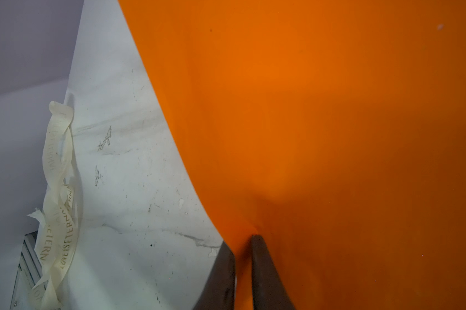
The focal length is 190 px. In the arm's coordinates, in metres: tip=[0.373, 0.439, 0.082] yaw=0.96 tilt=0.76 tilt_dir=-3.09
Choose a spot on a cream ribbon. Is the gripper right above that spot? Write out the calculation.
Cream ribbon: at (55, 247)
Going straight down, the gripper lands at: (277, 216)
Error right in the image ≈ -0.348 m
Error up in the image ≈ -0.082 m
Image right, in the arm's axes = (cos(yaw), sin(yaw)) = (cos(0.96), sin(0.96)) = (0.574, 0.819)
Image up, in the arm's axes = (-sin(yaw), cos(yaw)) = (-0.819, 0.574)
Move = error right × image right + error up × image up = -0.348 × (0.574, 0.819) + (-0.082) × (-0.819, 0.574) = (-0.133, -0.332) m
Goal = tip + move = (0.373, 0.439) + (-0.133, -0.332) = (0.240, 0.107) m
Distance to move = √((-0.133)² + (-0.332)²) = 0.358 m
Lined up (within 0.02 m)? 0.358 ≥ 0.02, so no
